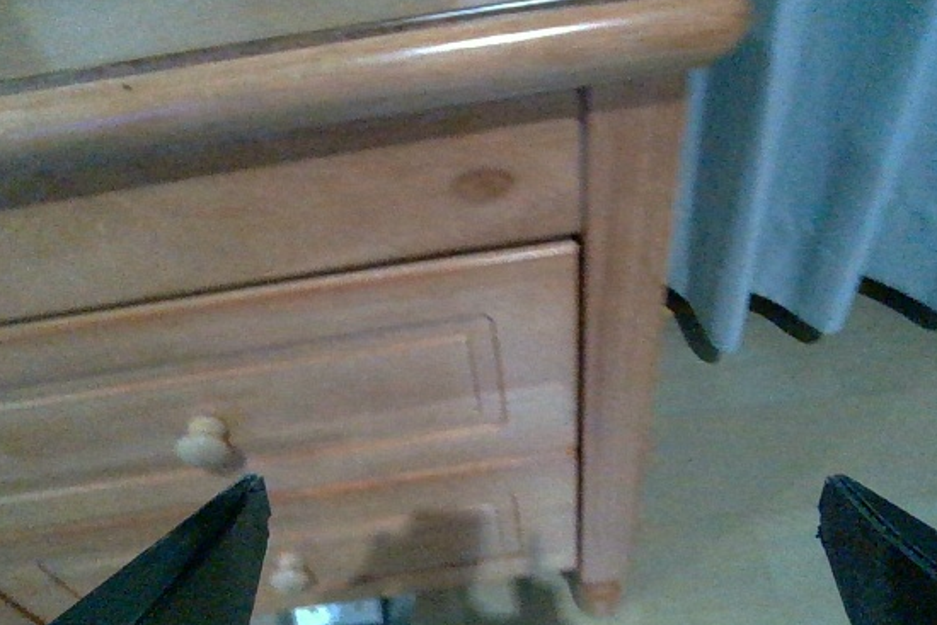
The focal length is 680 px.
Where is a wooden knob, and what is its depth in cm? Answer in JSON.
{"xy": [205, 450], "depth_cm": 35.2}
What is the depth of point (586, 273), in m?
0.315
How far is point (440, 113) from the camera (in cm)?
24.4
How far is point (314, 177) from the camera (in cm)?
25.8
